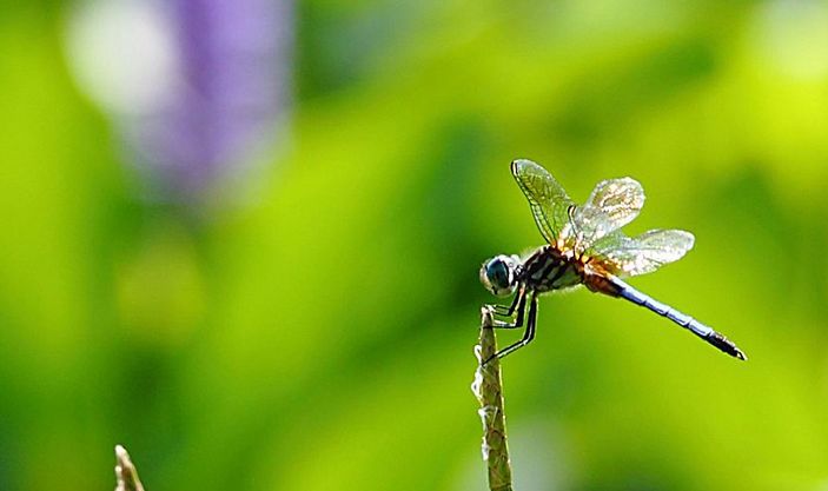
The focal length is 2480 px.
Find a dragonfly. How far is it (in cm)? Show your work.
Position in the image: (585, 253)
Edge pixels: (484, 263), (743, 352)
Apparent size = √((743 − 484)² + (352 − 263)²) = 274 px
Physical size ≈ 3.6 cm
Depth = focal length × physical size ÷ apparent size = 2480 × 3.6 ÷ 274 = 32.6 cm
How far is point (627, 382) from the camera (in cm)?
40.6
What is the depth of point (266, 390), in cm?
39.1
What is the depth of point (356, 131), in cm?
39.0
